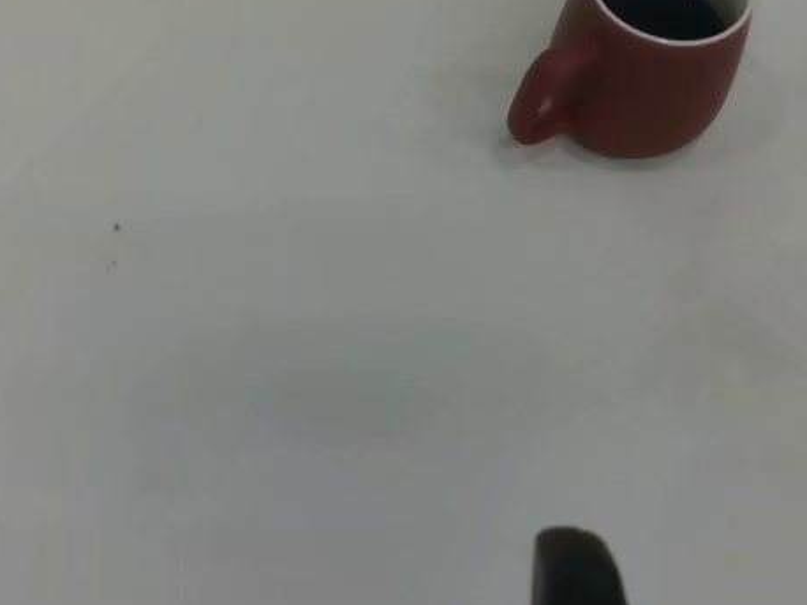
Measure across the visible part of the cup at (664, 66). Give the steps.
Physical size: about 9.2 cm
Opposite edges: (562, 11), (725, 99)
Size in the image = sqrt((725 - 562)^2 + (99 - 11)^2) = 185 px
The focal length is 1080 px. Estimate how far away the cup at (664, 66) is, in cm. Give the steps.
Depth = focal length * physical size / size in the image = 1080 * 9.2 / 185 = 53.7 cm
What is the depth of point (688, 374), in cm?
51.5
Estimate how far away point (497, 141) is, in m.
0.571
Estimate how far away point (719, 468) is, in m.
0.496
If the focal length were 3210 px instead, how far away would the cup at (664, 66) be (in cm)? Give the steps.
Depth = focal length * physical size / size in the image = 3210 * 9.2 / 185 = 159.6 cm
